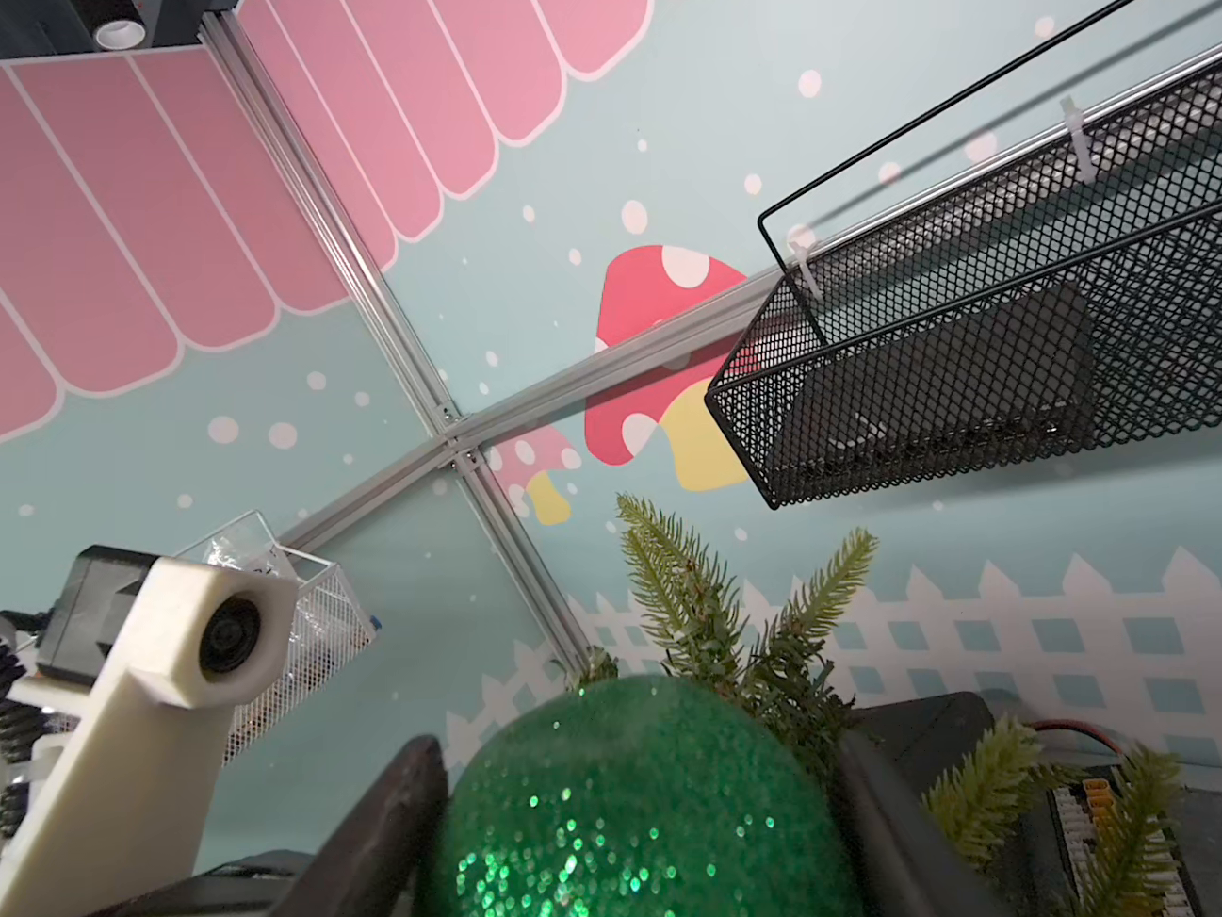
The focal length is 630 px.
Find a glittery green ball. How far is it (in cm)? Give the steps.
Position in the image: (635, 869)
Opposite edges: (435, 842), (840, 842)
Apparent size = 840 - 435 = 405 px
True size ≈ 4.9 cm
Distance = focal length · true size / apparent size = 630 · 4.9 / 405 = 7.6 cm
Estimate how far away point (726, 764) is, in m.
0.079
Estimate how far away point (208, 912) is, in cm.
13.0
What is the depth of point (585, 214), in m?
0.588
